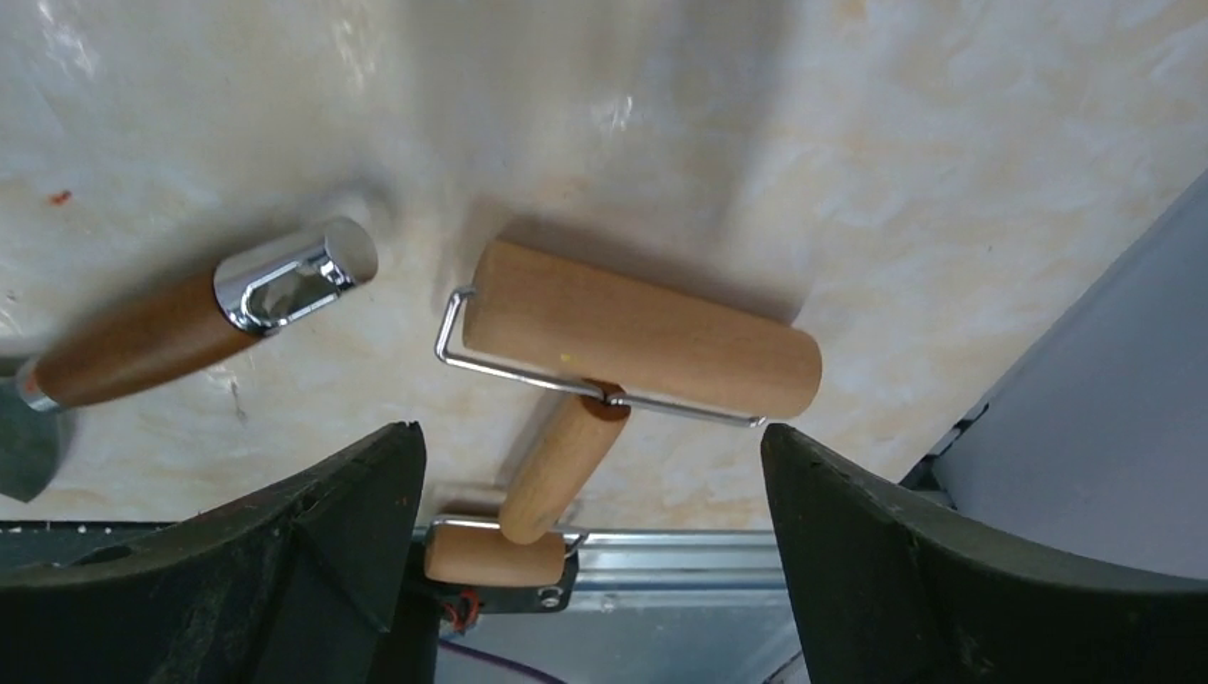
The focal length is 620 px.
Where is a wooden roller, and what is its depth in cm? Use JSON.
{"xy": [564, 317], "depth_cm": 16.3}
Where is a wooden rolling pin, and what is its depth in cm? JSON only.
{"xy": [584, 426], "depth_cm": 20.4}
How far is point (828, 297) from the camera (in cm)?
19.9
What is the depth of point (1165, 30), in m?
0.142
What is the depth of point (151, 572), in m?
0.062
